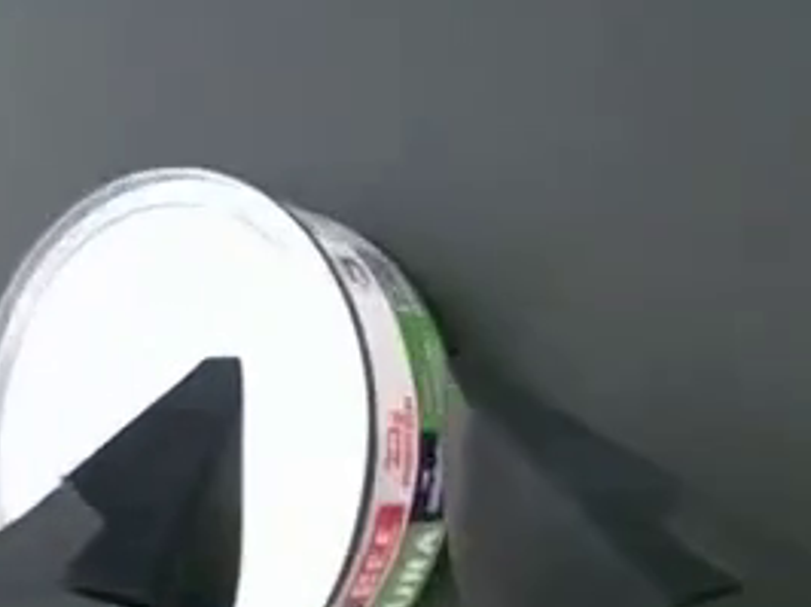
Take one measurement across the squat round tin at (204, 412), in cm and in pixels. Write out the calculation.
True span ≈ 8.6 cm
Opposite edges: (12, 284), (431, 563)
Span in the image = √((431 - 12)² + (563 - 284)²) = 503 px
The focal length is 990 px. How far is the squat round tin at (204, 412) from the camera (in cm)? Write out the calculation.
Distance from the camera = focal length · true span / span in the image = 990 · 8.6 / 503 = 16.9 cm
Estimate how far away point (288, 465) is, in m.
0.134
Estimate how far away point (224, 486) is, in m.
0.084
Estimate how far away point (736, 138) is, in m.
0.139
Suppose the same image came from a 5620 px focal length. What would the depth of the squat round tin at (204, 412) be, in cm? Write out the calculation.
Distance from the camera = focal length · true span / span in the image = 5620 · 8.6 / 503 = 96.1 cm
